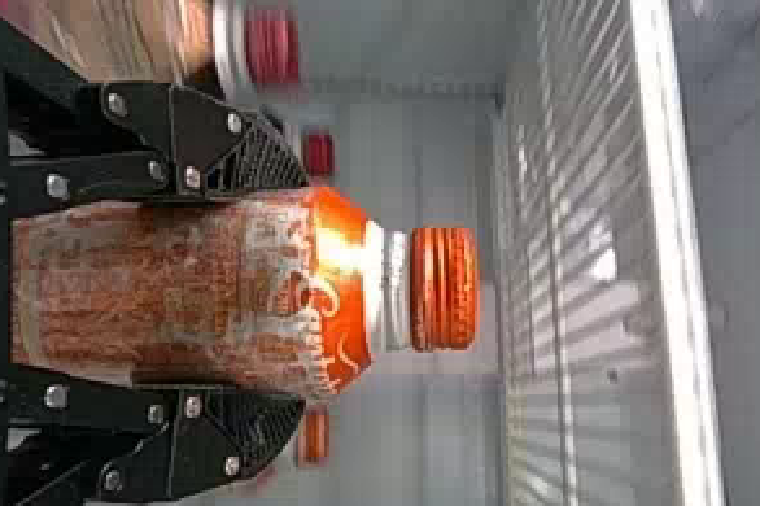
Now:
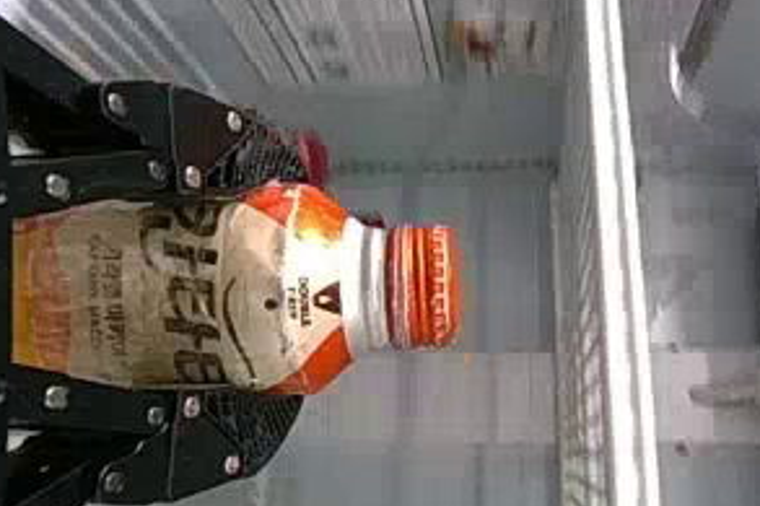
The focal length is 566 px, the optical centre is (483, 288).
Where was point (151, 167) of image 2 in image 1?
on the gripper
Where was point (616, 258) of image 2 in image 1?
[657, 151]
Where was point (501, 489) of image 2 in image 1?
[444, 418]
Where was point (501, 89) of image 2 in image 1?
[460, 1]
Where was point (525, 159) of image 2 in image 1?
[469, 85]
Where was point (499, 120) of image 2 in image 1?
[450, 37]
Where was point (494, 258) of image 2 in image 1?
[433, 187]
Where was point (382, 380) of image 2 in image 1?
hidden
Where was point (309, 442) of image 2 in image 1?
hidden
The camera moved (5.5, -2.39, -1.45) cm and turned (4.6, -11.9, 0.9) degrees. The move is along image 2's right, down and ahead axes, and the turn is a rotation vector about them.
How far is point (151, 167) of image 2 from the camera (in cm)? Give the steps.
In image 1: it moves with the camera, so can't triangulate
Estimated depth ≈ 12.7 cm
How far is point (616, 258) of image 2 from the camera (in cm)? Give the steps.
In image 1: (657, 151)
Lens distortion: small
With the camera's turn undone = (657, 151) rotated by (-4.6, 11.9, -0.9) degrees = (790, 184)
Disparity in x = 790 − 616 = 174 px
Pixels from centre = 790 − 483 = 307 px
Depth = (focal length × move right − pixels from centre × move ahead) / disparity = (566 × 5.5 − 307 × (-1.45)) / 174 = (3113 − (-445.15)) / 174 = 3558.15 / 174 = 20.4 cm
